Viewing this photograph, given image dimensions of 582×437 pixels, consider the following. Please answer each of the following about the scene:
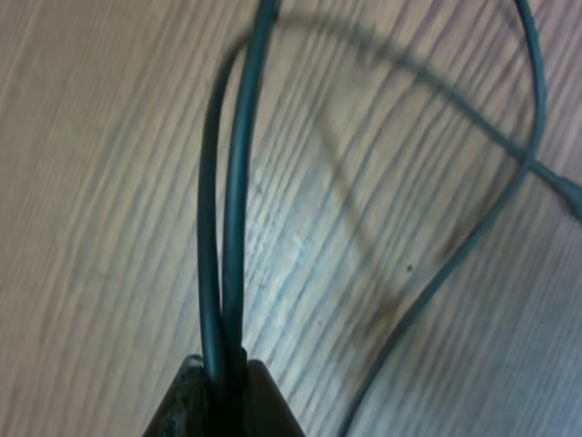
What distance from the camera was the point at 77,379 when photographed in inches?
9.54

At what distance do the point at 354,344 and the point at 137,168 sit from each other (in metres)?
0.148

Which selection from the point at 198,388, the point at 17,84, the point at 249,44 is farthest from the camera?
the point at 17,84

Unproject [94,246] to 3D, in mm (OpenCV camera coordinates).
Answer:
(-114, 16, 246)

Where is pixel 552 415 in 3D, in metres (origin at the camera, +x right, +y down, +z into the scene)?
(0.108, 0.083, 0.200)

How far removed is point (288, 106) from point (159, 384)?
162 mm

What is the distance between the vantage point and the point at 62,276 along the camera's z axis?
24.8 centimetres

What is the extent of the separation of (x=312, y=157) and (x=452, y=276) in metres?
0.085

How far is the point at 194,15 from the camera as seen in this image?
24.3 centimetres

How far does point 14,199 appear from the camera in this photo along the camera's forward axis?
0.258 meters

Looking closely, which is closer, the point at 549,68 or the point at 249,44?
the point at 549,68

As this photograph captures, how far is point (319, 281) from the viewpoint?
8.69 inches

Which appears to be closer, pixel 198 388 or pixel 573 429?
pixel 198 388

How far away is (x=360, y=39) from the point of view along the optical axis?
0.225 meters

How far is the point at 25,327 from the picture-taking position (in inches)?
9.88

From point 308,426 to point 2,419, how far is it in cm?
18.8

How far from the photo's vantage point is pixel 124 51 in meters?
0.250

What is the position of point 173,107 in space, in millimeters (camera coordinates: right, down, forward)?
(-66, -62, 242)

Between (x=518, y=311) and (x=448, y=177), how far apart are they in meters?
0.065

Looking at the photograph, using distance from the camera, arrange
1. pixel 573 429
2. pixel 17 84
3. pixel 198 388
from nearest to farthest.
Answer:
pixel 198 388 < pixel 573 429 < pixel 17 84

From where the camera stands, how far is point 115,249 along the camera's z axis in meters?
0.243

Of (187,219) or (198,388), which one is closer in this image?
(198,388)

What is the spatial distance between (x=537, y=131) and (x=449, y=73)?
45mm
